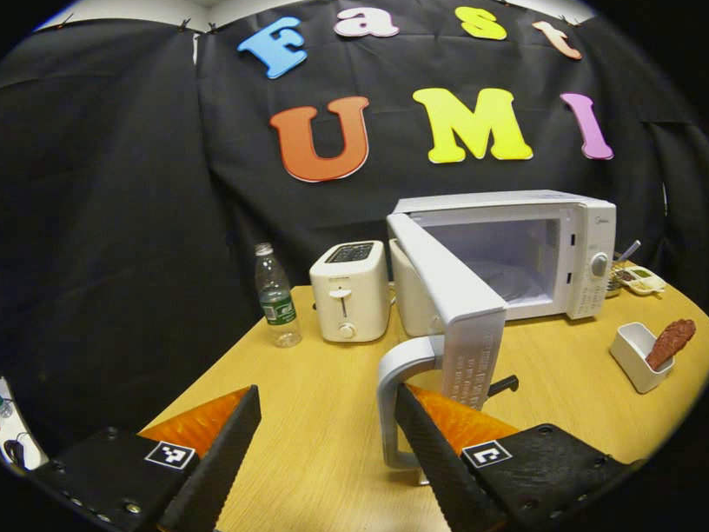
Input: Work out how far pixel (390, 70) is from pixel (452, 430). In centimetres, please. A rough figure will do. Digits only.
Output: 101
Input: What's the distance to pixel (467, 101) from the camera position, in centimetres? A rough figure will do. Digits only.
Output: 70
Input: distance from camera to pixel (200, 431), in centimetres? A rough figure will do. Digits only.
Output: 8
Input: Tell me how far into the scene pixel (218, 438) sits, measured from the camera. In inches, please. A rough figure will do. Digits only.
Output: 3
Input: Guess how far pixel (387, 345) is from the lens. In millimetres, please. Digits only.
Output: 480
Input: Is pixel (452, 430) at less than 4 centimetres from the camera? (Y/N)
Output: N.
